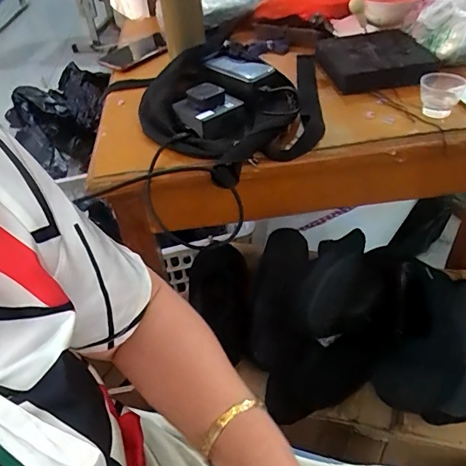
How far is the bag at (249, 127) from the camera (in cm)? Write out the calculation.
Opposite edges: (137, 110), (322, 111)
True size ≈ 26.3 cm
Size in the image = sqrt((322 - 137)^2 + (111 - 110)^2) = 185 px
Focal length ≈ 430 px
Depth = focal length * true size / size in the image = 430 * 26.3 / 185 = 61.1 cm
